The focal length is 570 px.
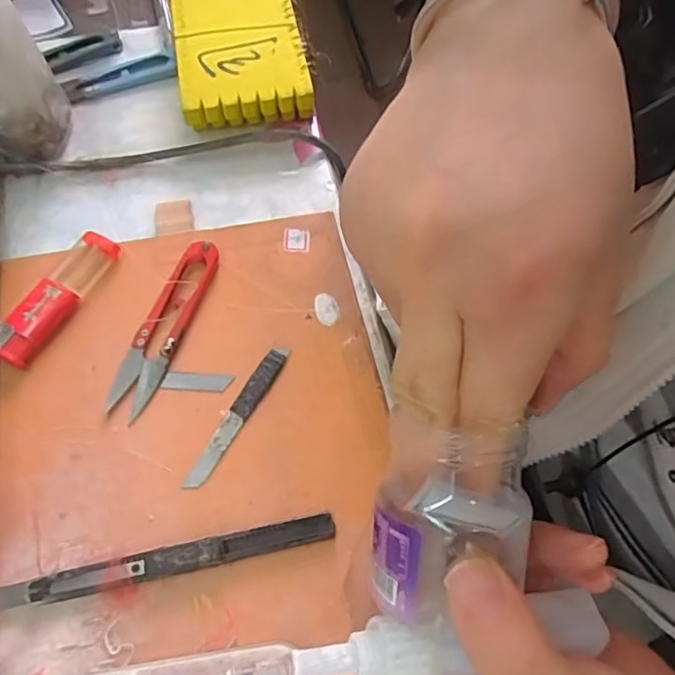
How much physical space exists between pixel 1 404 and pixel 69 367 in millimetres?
35

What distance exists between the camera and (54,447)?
26.5 cm

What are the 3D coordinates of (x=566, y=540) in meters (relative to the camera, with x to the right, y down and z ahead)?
(0.073, 0.065, 0.181)

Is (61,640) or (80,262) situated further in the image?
(80,262)

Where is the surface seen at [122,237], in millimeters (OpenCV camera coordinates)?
(-122, -57, 323)

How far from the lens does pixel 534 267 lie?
0.133 m

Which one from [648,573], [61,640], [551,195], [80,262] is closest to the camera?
[551,195]

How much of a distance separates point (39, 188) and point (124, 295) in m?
0.096

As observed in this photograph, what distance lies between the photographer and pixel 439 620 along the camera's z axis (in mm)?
162

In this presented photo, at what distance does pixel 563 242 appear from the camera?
13.5cm

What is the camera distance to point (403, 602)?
0.158 m

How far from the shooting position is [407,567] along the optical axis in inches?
6.16

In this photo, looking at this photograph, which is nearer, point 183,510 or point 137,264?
point 183,510

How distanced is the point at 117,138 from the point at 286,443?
226 mm

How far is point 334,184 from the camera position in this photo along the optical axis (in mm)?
349

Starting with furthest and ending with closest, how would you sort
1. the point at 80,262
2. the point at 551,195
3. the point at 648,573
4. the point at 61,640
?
1. the point at 80,262
2. the point at 648,573
3. the point at 61,640
4. the point at 551,195

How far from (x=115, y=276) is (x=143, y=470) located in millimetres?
109

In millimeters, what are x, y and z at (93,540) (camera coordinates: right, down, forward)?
(-106, 88, 247)

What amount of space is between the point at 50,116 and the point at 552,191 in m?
0.306

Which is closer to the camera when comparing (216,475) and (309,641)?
(309,641)

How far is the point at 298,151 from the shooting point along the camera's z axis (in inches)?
13.90

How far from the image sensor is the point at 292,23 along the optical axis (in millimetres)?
380

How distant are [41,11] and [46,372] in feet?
0.968
